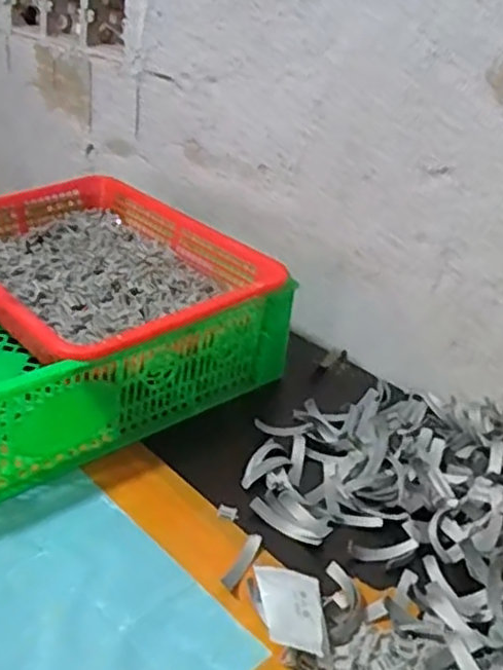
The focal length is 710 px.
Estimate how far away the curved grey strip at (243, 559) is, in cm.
46.7
